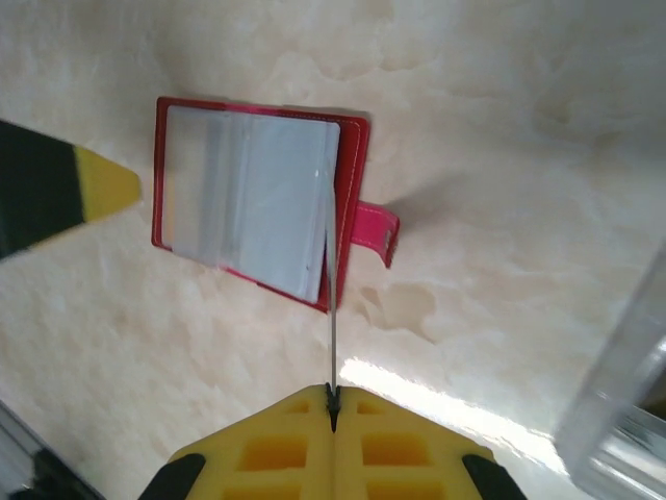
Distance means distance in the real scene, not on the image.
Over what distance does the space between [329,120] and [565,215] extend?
0.120 meters

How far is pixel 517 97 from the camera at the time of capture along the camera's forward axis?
16.6cm

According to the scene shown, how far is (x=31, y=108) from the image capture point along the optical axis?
38.8cm

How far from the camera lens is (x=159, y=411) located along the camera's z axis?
32.9 cm

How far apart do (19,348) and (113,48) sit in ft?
1.207

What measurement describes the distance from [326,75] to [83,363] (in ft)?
1.163

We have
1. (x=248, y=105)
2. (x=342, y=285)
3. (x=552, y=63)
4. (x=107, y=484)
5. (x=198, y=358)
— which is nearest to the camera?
(x=552, y=63)

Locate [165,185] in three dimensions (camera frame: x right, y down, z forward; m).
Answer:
(-0.118, -0.048, 0.287)

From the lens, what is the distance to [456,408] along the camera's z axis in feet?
0.641

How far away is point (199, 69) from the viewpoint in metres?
0.262

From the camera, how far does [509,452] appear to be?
0.604 ft

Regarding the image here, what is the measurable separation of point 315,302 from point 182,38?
0.643ft

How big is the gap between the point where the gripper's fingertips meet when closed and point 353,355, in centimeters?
13.2

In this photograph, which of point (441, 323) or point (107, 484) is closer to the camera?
point (441, 323)

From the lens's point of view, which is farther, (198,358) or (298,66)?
(198,358)

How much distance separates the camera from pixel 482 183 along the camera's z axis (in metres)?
0.178

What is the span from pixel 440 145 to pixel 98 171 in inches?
6.25

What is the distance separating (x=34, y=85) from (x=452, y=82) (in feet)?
1.306

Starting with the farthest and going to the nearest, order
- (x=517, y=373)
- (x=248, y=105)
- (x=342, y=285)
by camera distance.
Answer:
(x=248, y=105), (x=342, y=285), (x=517, y=373)

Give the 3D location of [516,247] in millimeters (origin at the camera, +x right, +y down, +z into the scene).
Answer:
(78, -3, 173)

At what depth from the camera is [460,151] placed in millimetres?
181

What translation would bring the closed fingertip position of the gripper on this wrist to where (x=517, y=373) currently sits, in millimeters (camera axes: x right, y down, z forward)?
(80, 17, 85)

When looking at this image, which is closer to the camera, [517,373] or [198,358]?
[517,373]

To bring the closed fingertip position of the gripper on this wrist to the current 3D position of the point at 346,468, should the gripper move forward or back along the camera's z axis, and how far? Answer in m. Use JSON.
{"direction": "back", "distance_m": 0.033}

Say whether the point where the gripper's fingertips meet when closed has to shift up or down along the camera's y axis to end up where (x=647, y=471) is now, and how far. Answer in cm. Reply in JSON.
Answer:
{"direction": "down", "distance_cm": 4.7}

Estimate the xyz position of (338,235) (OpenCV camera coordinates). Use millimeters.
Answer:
(3, -10, 214)

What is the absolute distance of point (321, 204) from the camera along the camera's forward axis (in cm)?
21.1
